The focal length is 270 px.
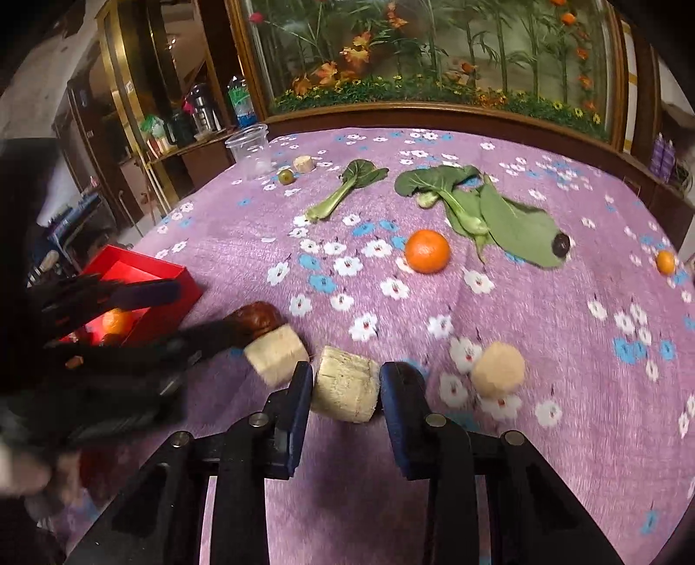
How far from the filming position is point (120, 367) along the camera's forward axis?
76 millimetres

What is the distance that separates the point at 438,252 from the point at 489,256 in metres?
0.06

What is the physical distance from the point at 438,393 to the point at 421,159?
0.35 meters

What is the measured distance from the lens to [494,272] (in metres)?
0.19

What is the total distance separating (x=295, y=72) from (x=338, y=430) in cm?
149.3

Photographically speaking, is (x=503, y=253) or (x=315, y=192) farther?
(x=315, y=192)

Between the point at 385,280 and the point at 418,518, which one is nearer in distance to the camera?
the point at 418,518

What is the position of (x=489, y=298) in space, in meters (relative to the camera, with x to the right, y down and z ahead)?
(0.104, -0.001, 0.170)

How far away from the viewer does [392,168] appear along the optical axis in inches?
13.49

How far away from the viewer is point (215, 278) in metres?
0.24

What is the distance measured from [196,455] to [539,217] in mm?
331

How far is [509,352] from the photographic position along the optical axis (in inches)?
4.92

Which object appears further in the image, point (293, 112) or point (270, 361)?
point (293, 112)

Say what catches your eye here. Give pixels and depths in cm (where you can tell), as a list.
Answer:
- date (256, 317): 16.2 cm
- red tray (177, 274)
- pale cylindrical chunk (345, 391): 11.5 cm
- worktop (565, 348): 13.2 cm

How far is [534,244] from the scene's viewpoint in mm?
199

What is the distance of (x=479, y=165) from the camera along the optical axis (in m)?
0.33

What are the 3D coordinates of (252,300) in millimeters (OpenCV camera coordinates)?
(-74, 1, 209)

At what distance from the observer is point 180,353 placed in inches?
3.99
